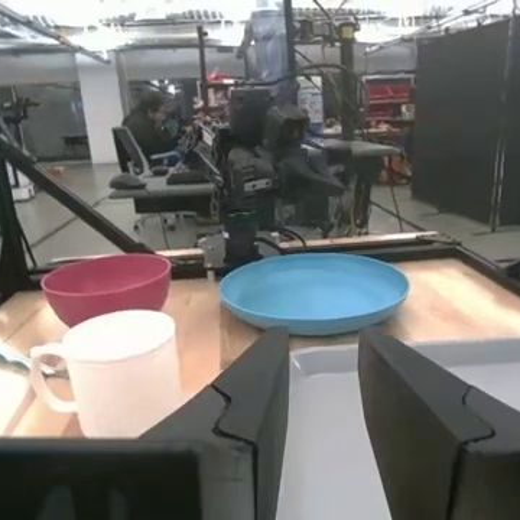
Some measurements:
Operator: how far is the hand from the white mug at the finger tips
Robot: about 0.267 m
